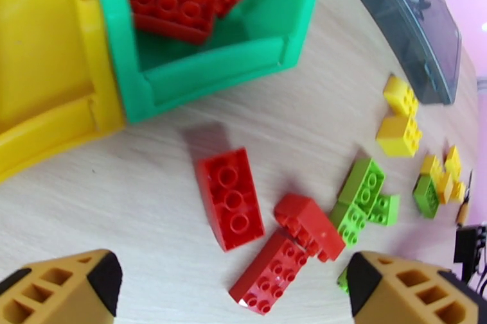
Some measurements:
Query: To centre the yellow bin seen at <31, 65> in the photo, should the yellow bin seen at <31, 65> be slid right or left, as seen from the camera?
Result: right
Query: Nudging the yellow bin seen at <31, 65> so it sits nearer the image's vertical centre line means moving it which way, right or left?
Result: right
